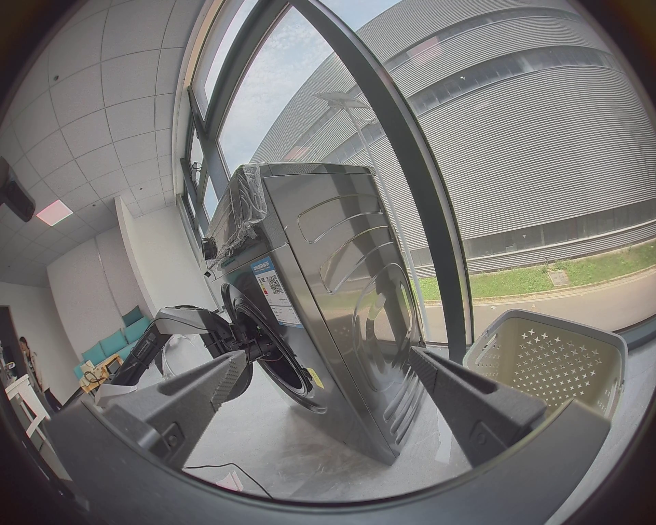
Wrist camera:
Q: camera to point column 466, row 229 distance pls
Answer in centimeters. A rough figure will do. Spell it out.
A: Forty-eight centimetres
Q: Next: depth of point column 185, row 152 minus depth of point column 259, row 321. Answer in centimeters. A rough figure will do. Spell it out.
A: One hundred eighty-five centimetres
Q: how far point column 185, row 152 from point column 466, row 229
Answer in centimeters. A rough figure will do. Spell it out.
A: Three hundred eighty-four centimetres
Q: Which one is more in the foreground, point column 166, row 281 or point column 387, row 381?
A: Point column 387, row 381
